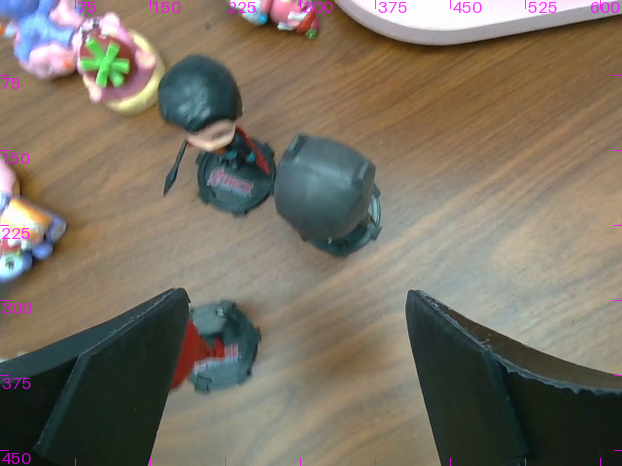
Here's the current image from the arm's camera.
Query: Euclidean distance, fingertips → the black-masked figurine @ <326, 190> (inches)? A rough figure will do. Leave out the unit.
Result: 2
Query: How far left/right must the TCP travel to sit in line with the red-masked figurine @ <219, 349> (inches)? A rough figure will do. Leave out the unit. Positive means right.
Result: -2
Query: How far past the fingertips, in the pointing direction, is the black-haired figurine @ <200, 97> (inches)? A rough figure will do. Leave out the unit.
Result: 3
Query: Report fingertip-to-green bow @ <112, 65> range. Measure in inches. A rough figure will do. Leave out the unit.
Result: 7
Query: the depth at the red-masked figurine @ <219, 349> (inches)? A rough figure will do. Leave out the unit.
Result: 9
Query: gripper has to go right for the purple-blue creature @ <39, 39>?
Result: No
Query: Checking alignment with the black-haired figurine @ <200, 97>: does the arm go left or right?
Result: left
